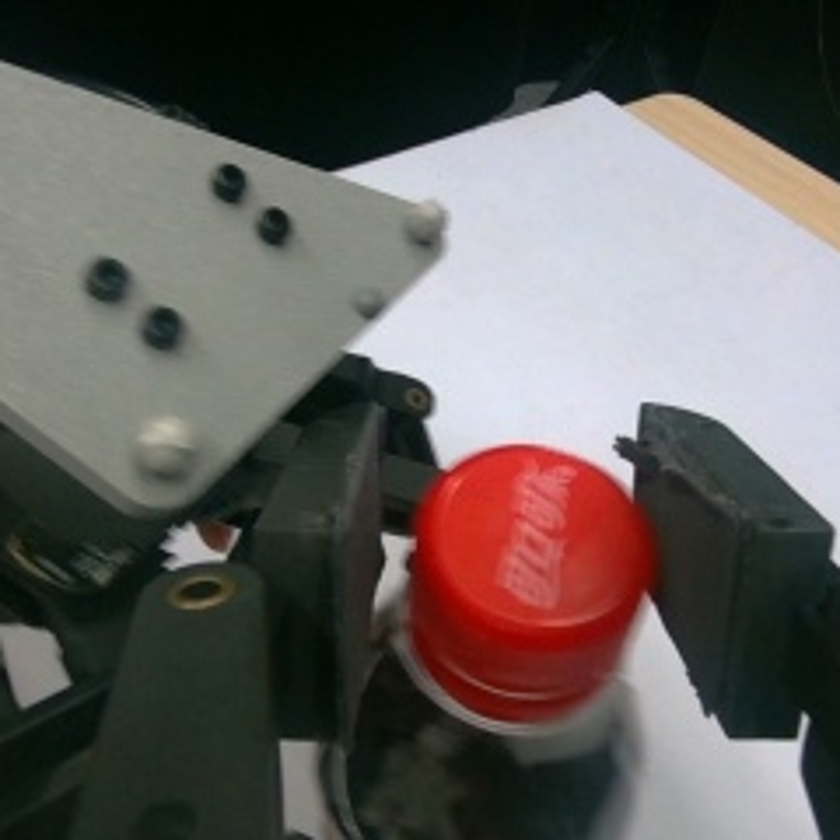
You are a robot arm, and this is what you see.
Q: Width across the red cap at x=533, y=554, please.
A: ~1.2 in
